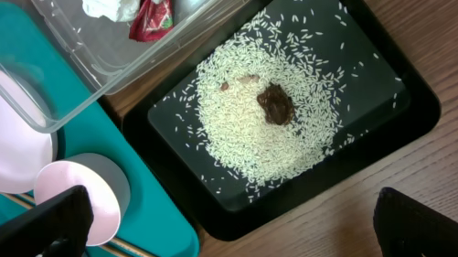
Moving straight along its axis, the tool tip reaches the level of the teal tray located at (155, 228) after 220 millimetres.
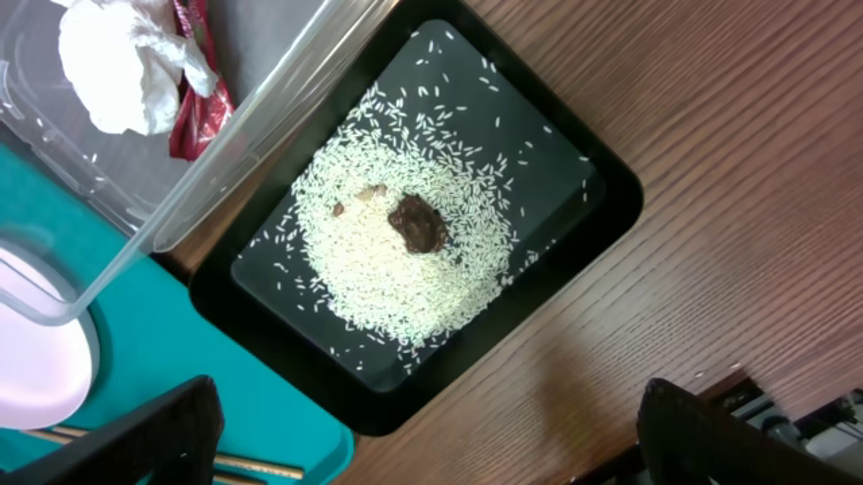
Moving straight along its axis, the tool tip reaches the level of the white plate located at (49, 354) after 232 millimetres.
